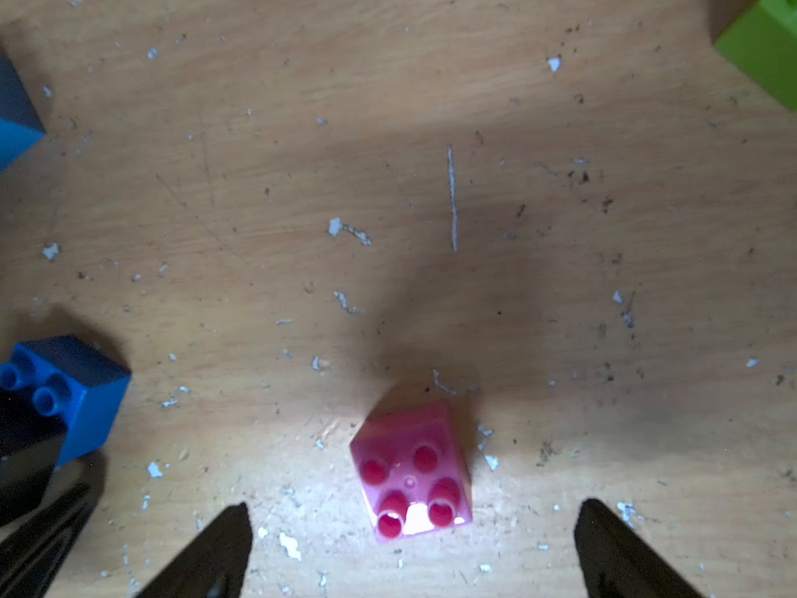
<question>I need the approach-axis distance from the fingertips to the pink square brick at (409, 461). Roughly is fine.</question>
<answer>0.02 meters.</answer>
